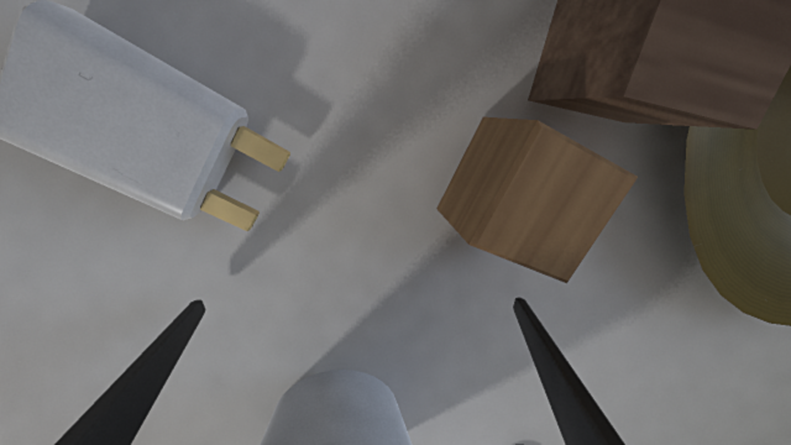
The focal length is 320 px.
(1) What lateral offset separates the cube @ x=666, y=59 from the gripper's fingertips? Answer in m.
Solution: 0.073m to the right, approximately.
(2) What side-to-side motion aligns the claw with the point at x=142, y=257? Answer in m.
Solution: 0.075m to the left or so.
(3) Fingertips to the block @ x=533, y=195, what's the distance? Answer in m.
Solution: 0.066m in a straight line.
